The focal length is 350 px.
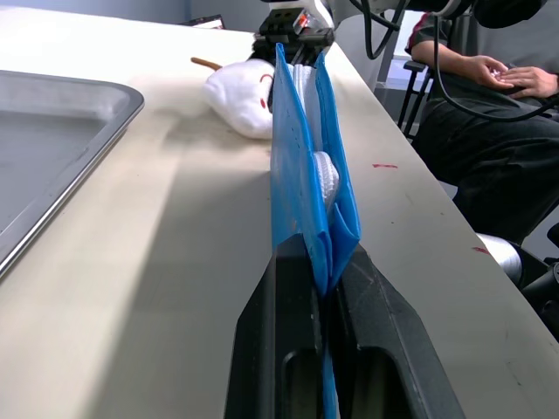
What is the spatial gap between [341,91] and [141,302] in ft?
1.142

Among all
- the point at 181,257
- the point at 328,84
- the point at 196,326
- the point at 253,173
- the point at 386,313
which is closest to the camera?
the point at 386,313

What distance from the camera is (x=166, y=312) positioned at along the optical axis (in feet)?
0.475

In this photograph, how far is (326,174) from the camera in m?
0.082

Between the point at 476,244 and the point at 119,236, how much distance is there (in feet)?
0.664

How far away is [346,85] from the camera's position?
1.422 ft

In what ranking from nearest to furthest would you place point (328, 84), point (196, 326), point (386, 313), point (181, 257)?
point (386, 313)
point (328, 84)
point (196, 326)
point (181, 257)

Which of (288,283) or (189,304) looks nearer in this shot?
(288,283)

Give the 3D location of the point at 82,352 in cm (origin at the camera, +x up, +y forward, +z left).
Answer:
(-5.3, 12.8, 7.4)

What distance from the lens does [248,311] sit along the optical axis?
0.066 metres

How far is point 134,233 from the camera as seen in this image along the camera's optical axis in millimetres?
182

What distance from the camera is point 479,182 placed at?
843 mm

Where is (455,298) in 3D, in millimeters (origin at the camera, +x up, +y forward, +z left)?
(-44, 168, -86)

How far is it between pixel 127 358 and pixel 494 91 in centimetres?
110.8

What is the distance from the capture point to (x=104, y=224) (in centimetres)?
18.6

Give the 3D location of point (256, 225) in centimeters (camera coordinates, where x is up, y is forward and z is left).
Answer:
(-0.9, 19.6, 1.3)

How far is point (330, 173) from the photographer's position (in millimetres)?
82

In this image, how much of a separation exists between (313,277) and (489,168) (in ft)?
3.033

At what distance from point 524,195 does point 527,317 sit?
2.621 ft

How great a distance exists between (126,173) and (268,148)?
0.108 meters

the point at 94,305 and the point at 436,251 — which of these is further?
the point at 436,251

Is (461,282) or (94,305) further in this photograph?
(461,282)

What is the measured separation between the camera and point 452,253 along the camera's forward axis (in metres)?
0.194
